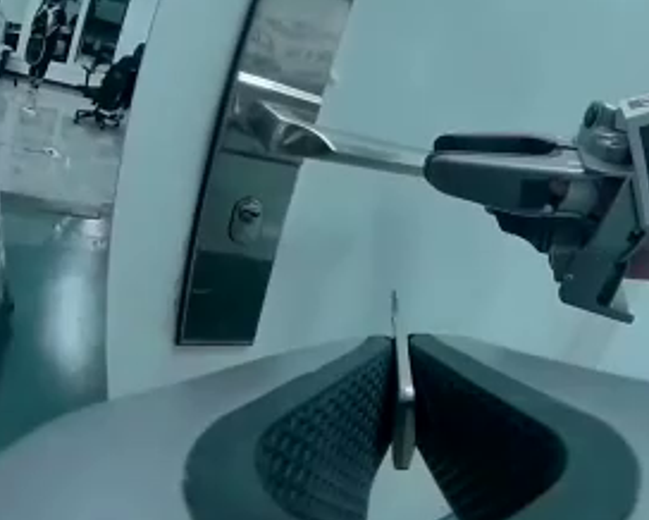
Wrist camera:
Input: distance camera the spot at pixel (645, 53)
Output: The depth of the spot at pixel (645, 53) is 38.1 centimeters.
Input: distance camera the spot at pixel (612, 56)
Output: The depth of the spot at pixel (612, 56) is 35.3 centimeters.
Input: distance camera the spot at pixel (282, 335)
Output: The depth of the spot at pixel (282, 335) is 36.6 centimeters.
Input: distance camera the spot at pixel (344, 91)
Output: The depth of the spot at pixel (344, 91) is 26.4 centimeters.
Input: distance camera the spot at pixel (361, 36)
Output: The depth of the spot at pixel (361, 36) is 24.4 centimeters.
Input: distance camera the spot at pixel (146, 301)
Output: The depth of the spot at pixel (146, 301) is 29.4 centimeters.
